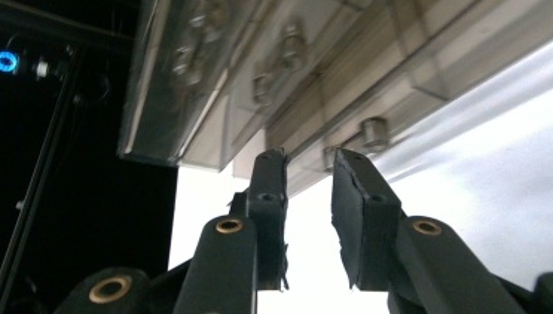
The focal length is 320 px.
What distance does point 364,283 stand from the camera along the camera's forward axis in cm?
7.4

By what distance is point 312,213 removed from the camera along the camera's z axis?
0.186 metres

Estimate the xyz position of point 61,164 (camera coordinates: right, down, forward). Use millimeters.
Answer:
(-714, 25, 1067)

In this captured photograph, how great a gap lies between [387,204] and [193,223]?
40.7 cm

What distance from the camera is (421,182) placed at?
12.2 cm

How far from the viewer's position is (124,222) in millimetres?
1089

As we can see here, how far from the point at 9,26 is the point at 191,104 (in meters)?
1.349

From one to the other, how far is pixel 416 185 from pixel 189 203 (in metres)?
0.418

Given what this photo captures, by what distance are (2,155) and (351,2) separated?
125.4cm

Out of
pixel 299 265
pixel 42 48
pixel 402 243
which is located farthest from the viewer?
pixel 42 48

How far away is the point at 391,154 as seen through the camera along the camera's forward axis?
0.138m

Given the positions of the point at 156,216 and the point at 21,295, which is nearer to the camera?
the point at 21,295

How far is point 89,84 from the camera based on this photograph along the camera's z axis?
48.71 inches

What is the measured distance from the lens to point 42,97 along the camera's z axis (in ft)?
3.674

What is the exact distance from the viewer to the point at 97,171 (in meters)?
1.108

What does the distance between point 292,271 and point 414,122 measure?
11.6cm

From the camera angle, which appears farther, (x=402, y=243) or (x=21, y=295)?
(x=21, y=295)

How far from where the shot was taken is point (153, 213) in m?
1.150

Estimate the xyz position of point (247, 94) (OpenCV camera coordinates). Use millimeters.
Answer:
(-13, -29, 149)

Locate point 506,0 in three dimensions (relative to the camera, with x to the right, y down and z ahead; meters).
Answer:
(0.074, -0.051, 0.103)

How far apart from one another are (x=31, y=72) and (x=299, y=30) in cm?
137.3

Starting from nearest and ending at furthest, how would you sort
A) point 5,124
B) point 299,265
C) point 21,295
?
point 299,265 → point 21,295 → point 5,124

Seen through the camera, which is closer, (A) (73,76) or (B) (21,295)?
(B) (21,295)
